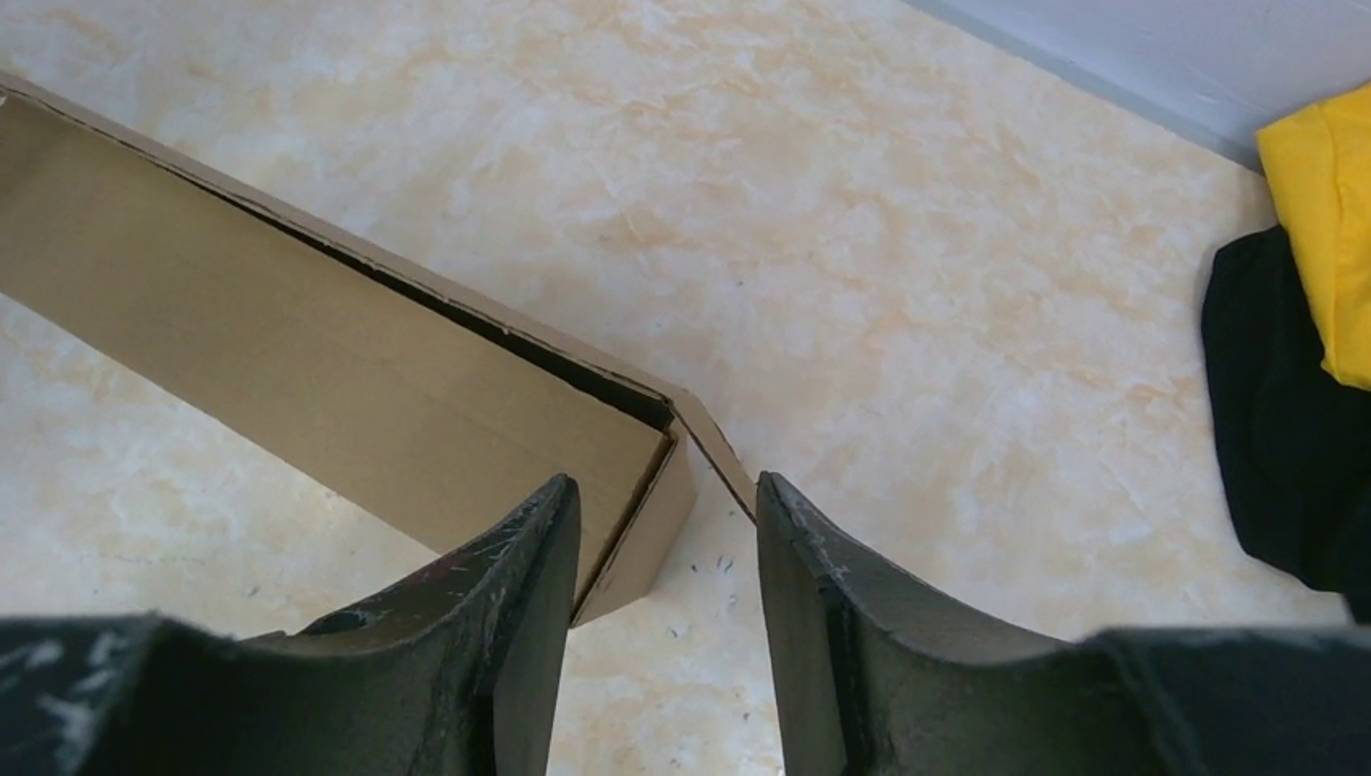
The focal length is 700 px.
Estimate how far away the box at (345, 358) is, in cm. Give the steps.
True span ~ 6.8 cm
Endpoints: (294, 467), (394, 256)
Span in pixels = sqrt((394 - 294)**2 + (467 - 256)**2) = 233 px
Depth = focal length * true span / span in pixels = 700 * 6.8 / 233 = 20.4 cm
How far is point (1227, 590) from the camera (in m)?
0.362
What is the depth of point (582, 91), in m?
0.458
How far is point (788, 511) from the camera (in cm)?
12.0
